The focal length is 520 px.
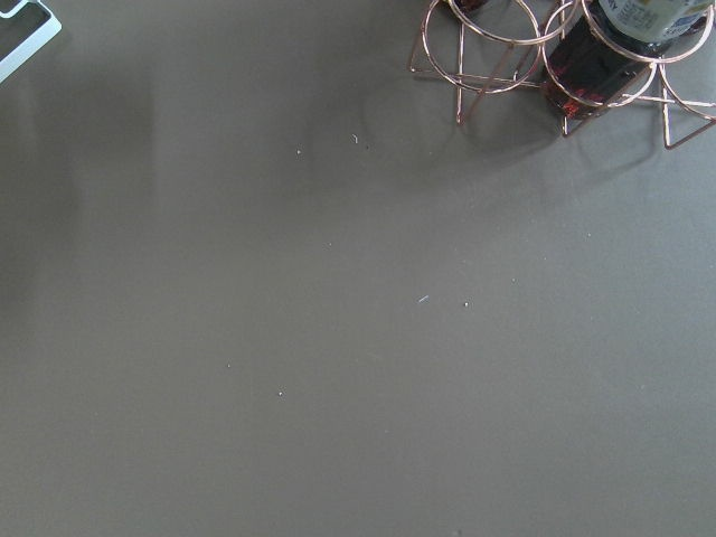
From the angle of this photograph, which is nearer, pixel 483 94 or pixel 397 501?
pixel 397 501

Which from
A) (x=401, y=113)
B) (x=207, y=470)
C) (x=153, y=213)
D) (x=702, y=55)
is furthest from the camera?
(x=702, y=55)

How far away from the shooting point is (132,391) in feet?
1.208

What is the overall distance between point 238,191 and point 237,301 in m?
0.084

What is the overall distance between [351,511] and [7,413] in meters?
0.249

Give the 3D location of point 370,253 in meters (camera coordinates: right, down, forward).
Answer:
(0.009, -0.014, 0.398)

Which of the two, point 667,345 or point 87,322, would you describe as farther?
point 667,345

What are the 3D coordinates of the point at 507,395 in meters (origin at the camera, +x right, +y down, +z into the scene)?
(0.112, 0.093, 0.391)

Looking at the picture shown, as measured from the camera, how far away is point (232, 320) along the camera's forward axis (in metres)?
0.382

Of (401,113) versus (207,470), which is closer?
(207,470)

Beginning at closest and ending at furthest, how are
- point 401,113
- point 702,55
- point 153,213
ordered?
point 153,213, point 401,113, point 702,55

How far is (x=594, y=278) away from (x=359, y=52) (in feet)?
0.857

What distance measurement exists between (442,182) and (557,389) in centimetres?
18.2

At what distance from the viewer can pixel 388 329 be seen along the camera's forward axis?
1.282 ft

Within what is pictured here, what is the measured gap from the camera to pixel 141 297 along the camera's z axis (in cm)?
37.9

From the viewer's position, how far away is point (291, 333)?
1.260ft

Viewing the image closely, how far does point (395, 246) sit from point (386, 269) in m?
0.019

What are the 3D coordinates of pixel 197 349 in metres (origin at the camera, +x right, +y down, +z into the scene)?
(-0.116, 0.056, 0.376)

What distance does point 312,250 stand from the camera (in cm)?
39.5

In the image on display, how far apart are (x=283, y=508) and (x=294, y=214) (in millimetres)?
213

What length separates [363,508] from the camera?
370 mm

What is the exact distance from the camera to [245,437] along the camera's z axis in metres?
0.370

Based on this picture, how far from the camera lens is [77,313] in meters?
0.373
